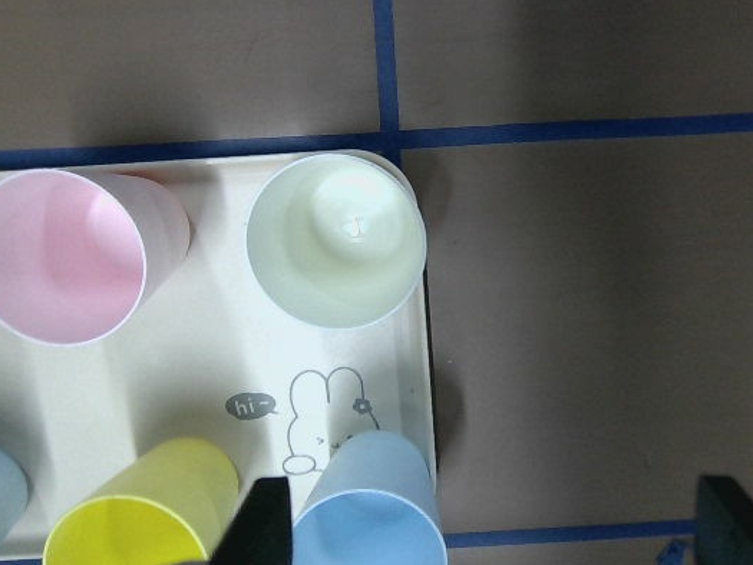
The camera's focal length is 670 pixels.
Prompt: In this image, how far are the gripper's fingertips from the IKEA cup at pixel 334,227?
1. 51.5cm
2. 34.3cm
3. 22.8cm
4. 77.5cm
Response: 3. 22.8cm

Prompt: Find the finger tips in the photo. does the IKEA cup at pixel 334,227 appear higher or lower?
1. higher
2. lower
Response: 1. higher

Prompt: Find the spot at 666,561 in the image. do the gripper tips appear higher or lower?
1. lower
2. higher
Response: 2. higher

